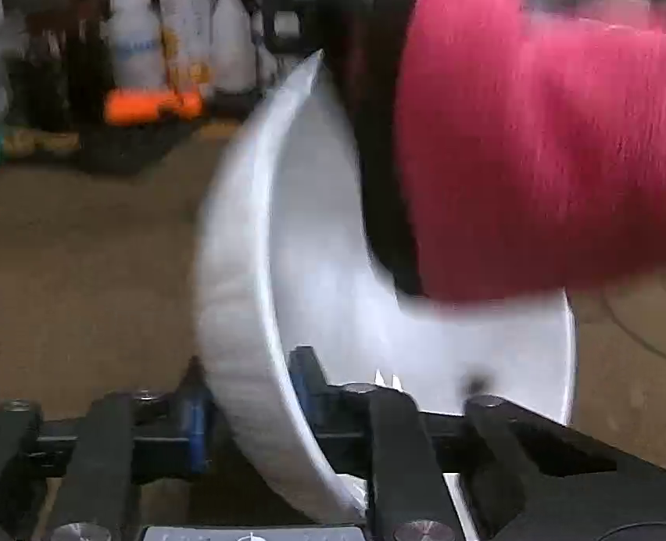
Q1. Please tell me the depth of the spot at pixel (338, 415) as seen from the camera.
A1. Approximately 10.5 cm.

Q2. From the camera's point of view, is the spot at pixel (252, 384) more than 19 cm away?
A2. No.

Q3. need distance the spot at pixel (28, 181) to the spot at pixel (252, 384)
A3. Approximately 29.3 cm.

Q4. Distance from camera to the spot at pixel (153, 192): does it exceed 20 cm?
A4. Yes.

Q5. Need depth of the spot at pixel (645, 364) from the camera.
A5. Approximately 21.8 cm.

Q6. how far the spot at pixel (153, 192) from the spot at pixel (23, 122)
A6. Approximately 12.5 cm.

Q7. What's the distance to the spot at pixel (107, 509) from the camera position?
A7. Approximately 6.4 cm.

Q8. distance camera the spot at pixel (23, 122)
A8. Approximately 34.6 cm.

